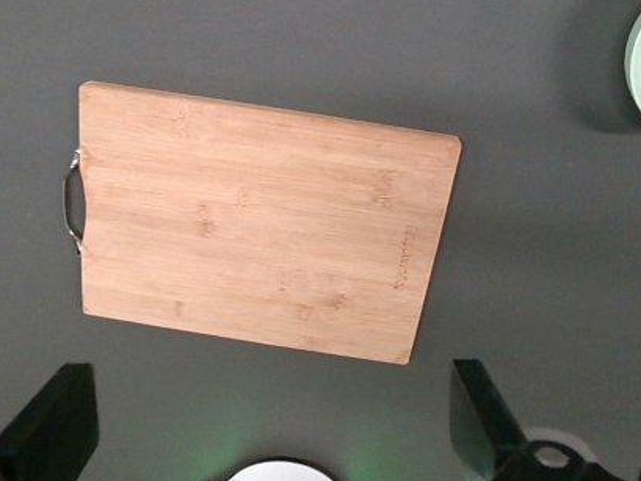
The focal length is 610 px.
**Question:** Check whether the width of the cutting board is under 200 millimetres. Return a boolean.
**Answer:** false

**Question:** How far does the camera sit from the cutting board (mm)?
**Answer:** I'd say 556 millimetres.

